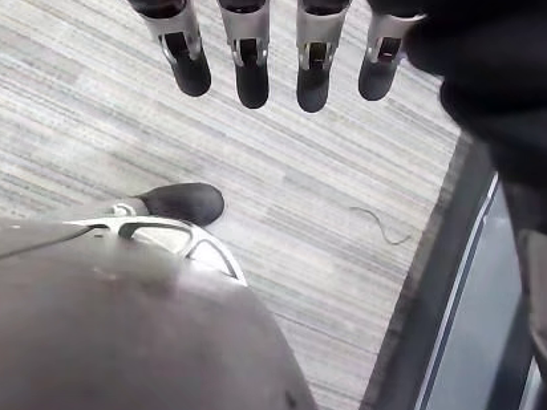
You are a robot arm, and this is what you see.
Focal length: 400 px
From where the picture was taken, the spot at (x=195, y=81) is about 16.6 centimetres away.
The range from the camera to the spot at (x=97, y=276) is 11.2 centimetres.
Relative to the camera, the spot at (x=1, y=242) sits at a depth of 11.6 centimetres.
Looking at the spot at (x=36, y=382) and the spot at (x=283, y=345), what sits nearer the lens is the spot at (x=36, y=382).
The depth of the spot at (x=351, y=155) is 60.2 centimetres.
Looking through the camera, the spot at (x=371, y=377) is about 62.1 centimetres away.
